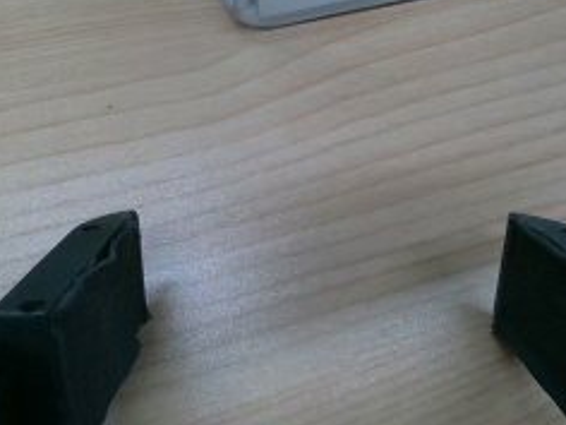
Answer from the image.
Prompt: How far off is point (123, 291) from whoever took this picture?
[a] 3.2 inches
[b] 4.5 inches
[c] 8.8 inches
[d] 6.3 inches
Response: [a]

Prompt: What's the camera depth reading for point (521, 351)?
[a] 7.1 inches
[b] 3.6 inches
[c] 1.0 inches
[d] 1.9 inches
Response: [b]

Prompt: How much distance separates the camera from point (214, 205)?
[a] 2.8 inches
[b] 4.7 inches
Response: [b]

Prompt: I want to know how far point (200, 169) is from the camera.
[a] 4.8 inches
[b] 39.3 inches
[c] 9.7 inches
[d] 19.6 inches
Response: [a]

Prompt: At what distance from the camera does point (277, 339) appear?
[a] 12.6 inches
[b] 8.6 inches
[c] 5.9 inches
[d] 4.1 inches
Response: [d]

